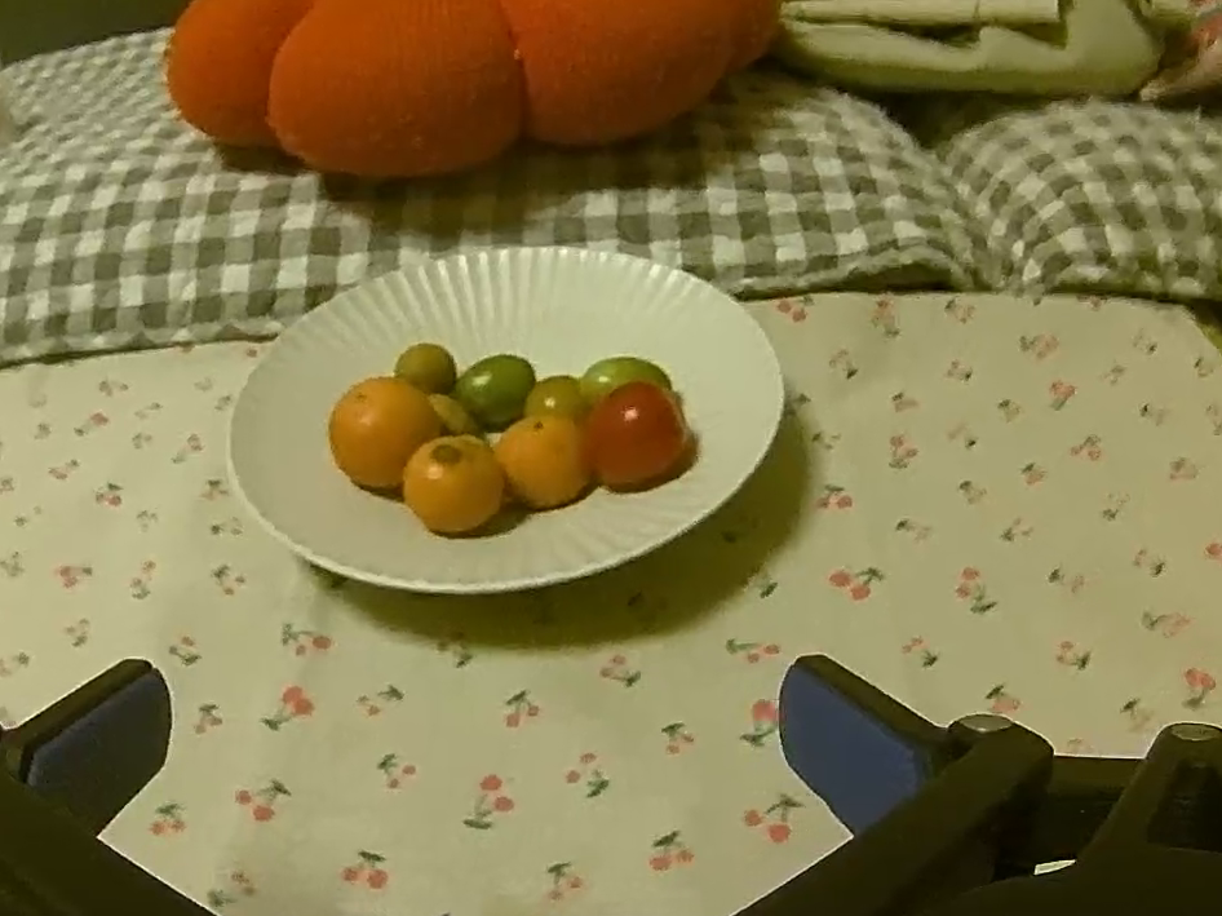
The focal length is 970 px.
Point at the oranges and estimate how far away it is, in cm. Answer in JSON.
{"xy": [384, 433], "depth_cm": 34.0}
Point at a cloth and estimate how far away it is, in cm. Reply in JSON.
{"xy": [1056, 576], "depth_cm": 29.1}
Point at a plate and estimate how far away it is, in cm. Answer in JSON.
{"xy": [541, 306], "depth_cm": 42.6}
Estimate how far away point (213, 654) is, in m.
0.320
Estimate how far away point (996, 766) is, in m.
0.078
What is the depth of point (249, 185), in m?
0.496
